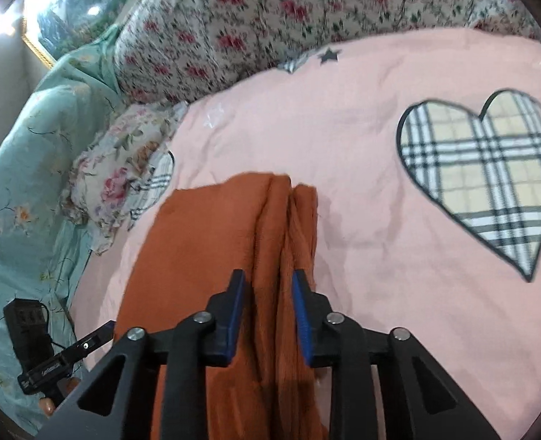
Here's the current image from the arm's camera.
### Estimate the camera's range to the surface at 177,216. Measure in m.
Around 0.209 metres.

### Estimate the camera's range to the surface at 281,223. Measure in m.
Around 0.150 metres.

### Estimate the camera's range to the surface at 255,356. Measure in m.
Around 0.106 metres.

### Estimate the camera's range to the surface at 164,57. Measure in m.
Around 0.369 metres.

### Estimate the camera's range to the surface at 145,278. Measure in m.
Around 0.183 metres.

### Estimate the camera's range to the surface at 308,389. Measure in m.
Around 0.093 metres.

